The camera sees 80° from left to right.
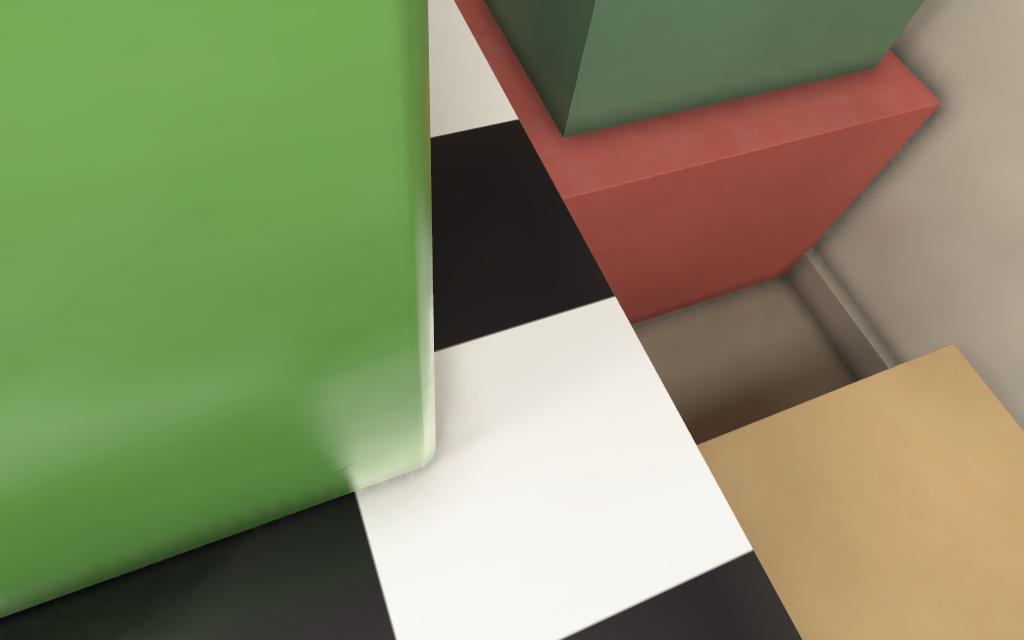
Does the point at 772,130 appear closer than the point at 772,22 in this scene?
No

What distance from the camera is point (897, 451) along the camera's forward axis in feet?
2.74

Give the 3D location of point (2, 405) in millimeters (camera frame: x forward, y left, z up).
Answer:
(179, 150, -25)

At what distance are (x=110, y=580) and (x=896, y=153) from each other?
1269 millimetres

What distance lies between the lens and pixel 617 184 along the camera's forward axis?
32.27 inches

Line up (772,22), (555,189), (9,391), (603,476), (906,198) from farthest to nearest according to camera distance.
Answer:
(906,198) → (772,22) → (555,189) → (603,476) → (9,391)

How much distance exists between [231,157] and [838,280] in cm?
139.4

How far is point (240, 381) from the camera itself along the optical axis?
219 mm

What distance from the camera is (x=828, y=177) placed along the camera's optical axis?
1.05m

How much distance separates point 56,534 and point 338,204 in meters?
0.23

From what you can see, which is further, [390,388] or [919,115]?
[919,115]

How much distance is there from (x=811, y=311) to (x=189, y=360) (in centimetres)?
139.8

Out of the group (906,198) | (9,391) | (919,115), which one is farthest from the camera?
(906,198)

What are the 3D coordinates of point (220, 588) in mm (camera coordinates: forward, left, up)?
(362, 173, -159)

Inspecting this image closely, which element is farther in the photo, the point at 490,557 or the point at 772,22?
the point at 772,22

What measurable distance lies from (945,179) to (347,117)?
3.907ft

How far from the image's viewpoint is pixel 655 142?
2.840 ft

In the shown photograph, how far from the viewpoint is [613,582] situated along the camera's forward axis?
0.39m

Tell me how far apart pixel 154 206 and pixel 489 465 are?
0.31 metres

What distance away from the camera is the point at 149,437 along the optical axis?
22.9cm

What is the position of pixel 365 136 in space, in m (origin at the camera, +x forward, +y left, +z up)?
(0.145, 0.035, 0.044)

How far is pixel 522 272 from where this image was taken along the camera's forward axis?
49.3cm

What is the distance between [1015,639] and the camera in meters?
0.73
